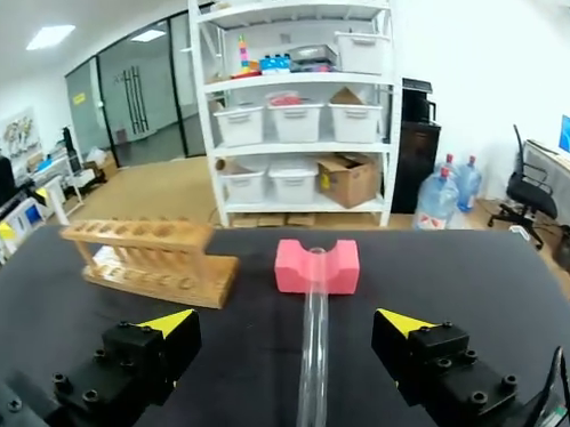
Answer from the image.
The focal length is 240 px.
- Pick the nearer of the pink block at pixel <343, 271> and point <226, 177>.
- When the pink block at pixel <343, 271> and point <226, 177> are compared by distance to the camera, the closer is the pink block at pixel <343, 271>.
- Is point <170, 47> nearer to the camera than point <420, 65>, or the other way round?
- Comparing point <420, 65> and point <170, 47>, the smaller distance from the camera belongs to point <420, 65>.
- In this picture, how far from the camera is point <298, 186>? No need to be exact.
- Judging by eye, point <298, 186> is 1.5 m from the camera.
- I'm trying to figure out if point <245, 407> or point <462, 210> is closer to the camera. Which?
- In the depth comparison of point <245, 407> and point <462, 210>, the closer one is point <245, 407>.
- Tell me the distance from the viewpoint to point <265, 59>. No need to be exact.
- In this image, the depth of point <265, 59> is roughly 1.2 m.
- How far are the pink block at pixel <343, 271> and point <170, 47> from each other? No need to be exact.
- As the crow flies, the pink block at pixel <343, 271> to point <170, 47> is 3.7 m.
